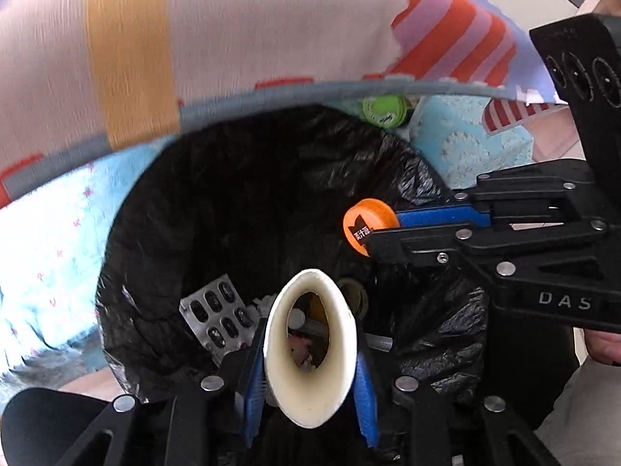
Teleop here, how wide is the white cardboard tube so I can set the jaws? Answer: Approximately 0.031 metres.
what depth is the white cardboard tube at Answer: It's about 0.093 metres away.
